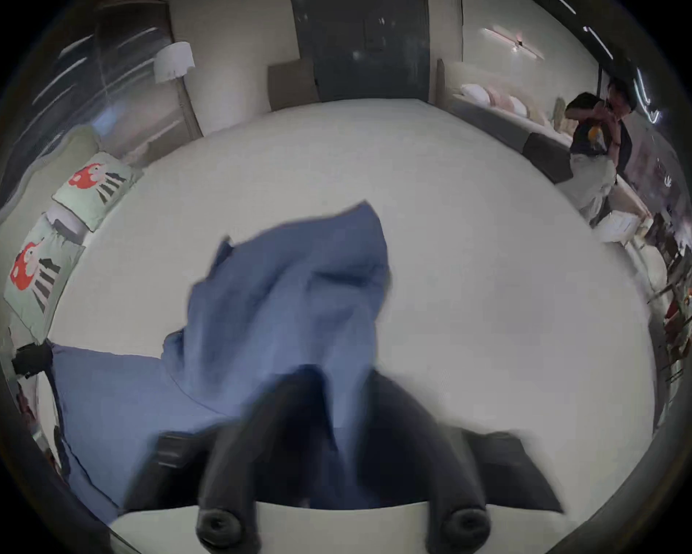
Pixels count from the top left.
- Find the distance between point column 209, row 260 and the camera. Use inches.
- about 7.2 inches
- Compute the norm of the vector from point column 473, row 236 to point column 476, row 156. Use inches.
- about 10.2 inches
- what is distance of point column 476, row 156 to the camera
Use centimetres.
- about 30.1 centimetres
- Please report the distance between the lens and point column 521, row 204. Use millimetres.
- about 212 millimetres
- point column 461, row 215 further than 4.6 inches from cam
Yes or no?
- yes
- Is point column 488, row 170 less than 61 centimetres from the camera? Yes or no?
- yes
